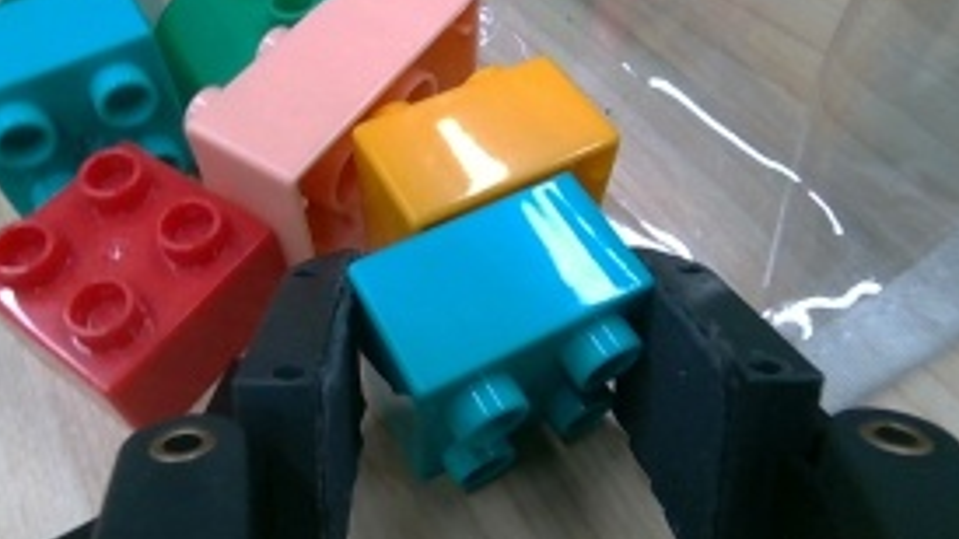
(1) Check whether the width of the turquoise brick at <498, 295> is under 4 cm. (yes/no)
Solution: yes
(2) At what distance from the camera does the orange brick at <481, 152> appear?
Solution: 10.0 cm
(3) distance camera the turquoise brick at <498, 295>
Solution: 7.8 cm
